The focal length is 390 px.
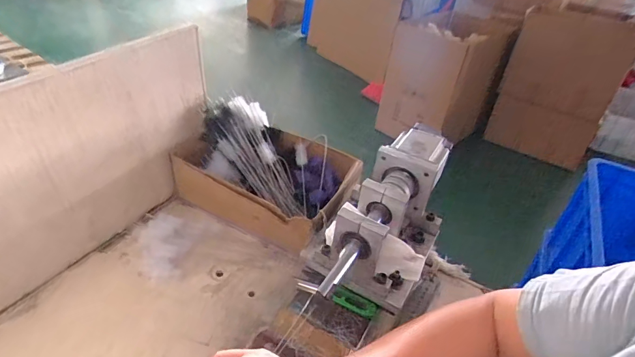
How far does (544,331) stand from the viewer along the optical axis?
296mm

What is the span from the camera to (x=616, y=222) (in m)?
0.931

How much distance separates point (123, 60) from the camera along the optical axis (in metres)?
0.530

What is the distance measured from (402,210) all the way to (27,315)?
499 millimetres

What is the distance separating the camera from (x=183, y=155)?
67.2 cm

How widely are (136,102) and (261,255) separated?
299mm

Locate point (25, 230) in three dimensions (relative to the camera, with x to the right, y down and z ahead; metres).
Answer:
(-0.375, 0.067, 0.499)

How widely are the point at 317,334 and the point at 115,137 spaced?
396 mm

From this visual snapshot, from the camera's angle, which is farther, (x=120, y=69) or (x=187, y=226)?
(x=187, y=226)

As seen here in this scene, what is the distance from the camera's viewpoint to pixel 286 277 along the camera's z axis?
1.939 ft

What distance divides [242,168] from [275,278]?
0.196 meters

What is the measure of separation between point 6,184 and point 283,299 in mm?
377

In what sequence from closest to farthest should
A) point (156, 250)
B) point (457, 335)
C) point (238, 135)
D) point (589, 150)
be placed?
point (457, 335), point (156, 250), point (238, 135), point (589, 150)

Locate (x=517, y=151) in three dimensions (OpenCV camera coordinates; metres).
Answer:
(1.179, -0.159, 2.284)

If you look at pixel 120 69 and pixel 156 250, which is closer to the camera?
pixel 120 69

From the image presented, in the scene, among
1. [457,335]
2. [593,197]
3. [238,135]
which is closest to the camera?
[457,335]

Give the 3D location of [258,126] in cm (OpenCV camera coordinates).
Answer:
(-11.0, -9.8, 72.7)

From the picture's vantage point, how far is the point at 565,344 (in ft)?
0.921

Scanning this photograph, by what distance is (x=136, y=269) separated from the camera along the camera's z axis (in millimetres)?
578

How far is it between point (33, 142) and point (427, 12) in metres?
2.666

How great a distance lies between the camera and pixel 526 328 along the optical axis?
12.32 inches

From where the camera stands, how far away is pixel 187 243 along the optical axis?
0.612m

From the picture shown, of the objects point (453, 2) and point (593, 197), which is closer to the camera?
point (593, 197)
